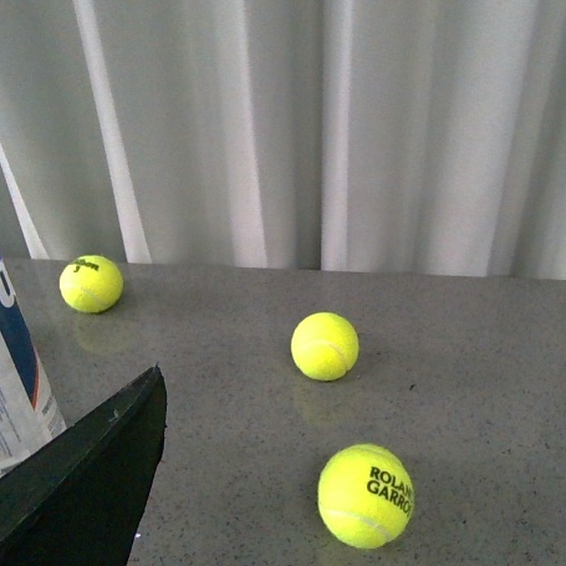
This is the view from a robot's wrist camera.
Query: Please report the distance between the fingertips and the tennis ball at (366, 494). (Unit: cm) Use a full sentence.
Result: The straight-line distance between the gripper tips and the tennis ball at (366, 494) is 26.0 centimeters.
